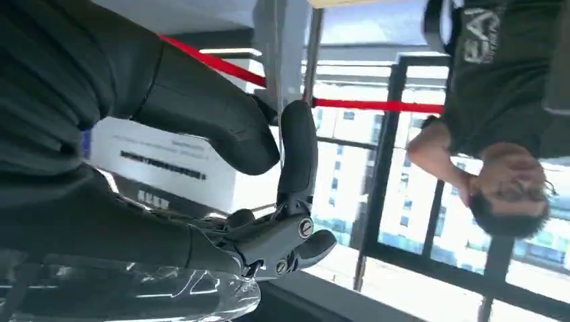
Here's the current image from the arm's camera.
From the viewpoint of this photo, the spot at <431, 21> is 0.9 metres away.
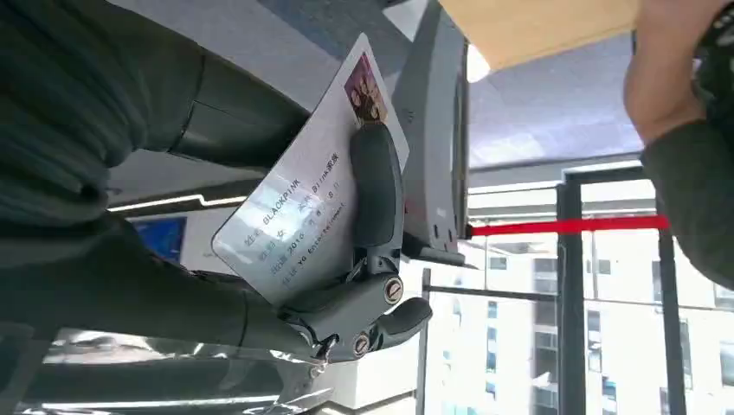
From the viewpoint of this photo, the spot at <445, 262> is 1.2 metres away.
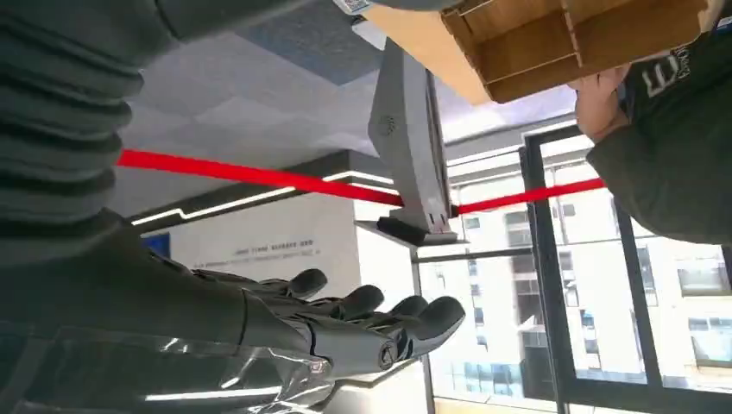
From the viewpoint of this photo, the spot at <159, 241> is 5.1 metres away.
